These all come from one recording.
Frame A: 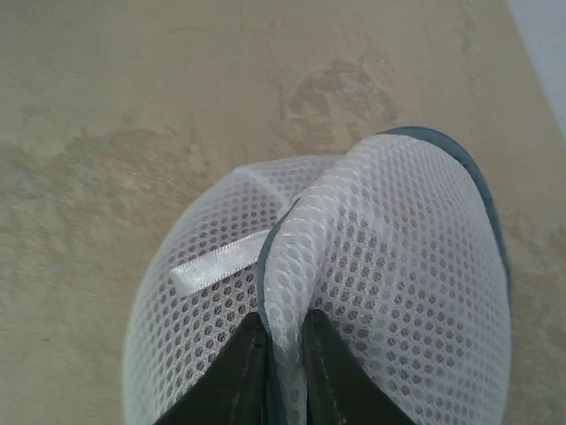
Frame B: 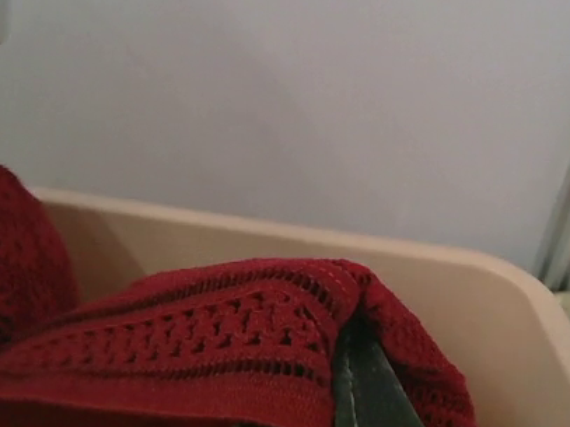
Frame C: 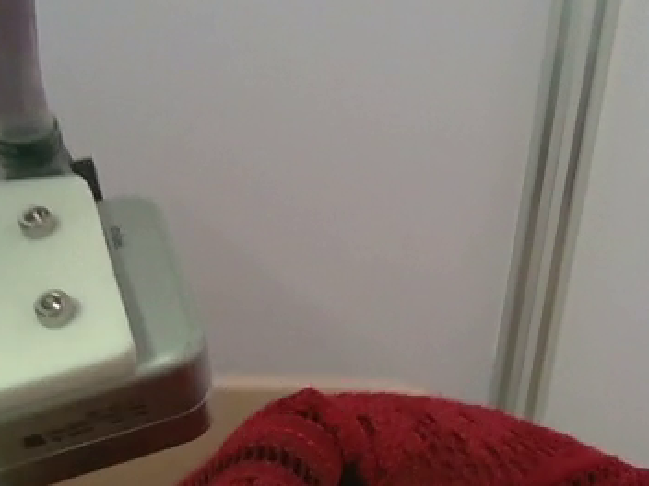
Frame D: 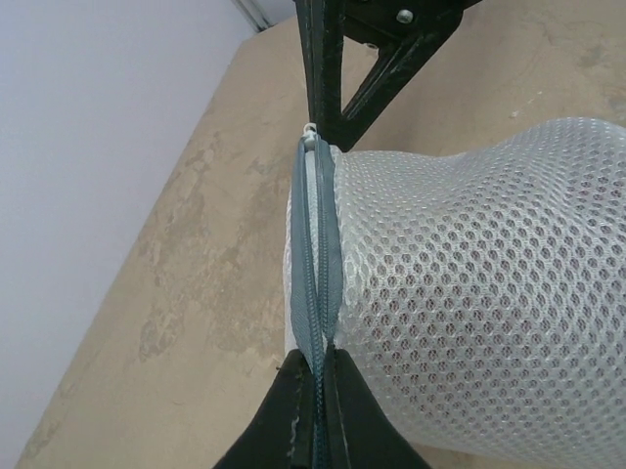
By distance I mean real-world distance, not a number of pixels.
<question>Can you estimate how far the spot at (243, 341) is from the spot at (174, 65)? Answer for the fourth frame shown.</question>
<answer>55.5 cm</answer>
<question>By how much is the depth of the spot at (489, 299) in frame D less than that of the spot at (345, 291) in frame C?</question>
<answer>33.2 cm</answer>
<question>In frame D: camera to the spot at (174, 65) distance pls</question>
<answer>69.6 cm</answer>
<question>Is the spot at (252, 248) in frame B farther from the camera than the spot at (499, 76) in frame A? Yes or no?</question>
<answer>no</answer>
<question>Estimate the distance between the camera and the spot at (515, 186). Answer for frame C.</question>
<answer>49.6 cm</answer>
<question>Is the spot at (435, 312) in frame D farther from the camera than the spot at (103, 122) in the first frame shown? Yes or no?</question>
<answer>no</answer>
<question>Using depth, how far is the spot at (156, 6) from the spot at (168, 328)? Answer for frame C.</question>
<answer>28.9 cm</answer>
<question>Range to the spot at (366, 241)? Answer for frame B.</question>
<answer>23.0 cm</answer>
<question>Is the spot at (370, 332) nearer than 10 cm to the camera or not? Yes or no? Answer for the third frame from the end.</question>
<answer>yes</answer>
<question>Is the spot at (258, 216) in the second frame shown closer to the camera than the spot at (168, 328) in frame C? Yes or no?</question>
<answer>no</answer>
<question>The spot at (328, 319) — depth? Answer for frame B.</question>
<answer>8.4 cm</answer>
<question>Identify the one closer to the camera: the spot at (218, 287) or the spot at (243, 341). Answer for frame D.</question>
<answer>the spot at (243, 341)</answer>
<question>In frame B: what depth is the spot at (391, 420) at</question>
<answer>6.2 cm</answer>
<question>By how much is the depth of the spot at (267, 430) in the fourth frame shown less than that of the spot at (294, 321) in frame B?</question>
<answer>2.4 cm</answer>
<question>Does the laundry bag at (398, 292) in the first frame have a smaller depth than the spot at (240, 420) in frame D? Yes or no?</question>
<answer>yes</answer>
